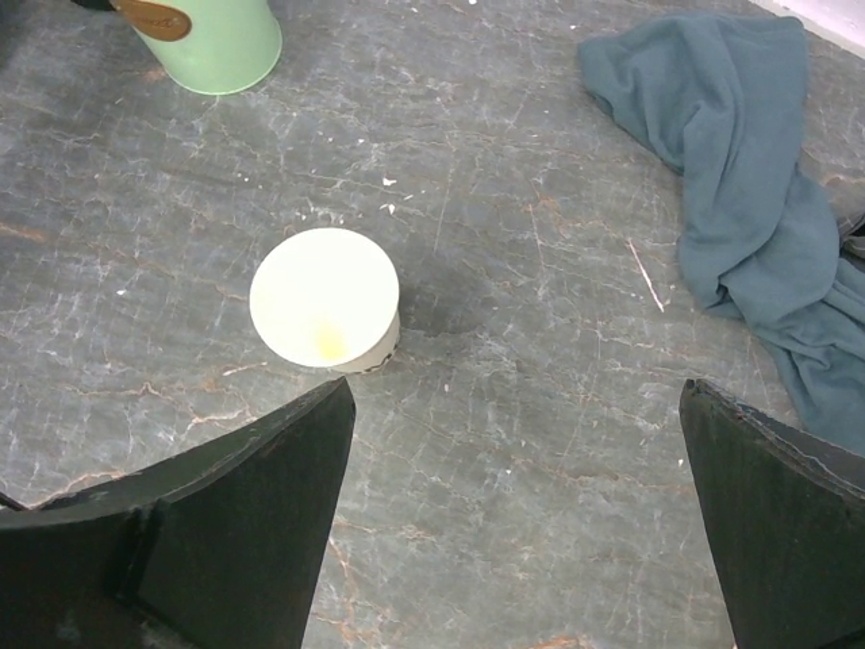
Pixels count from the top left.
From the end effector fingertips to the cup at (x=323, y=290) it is 24.2 cm.
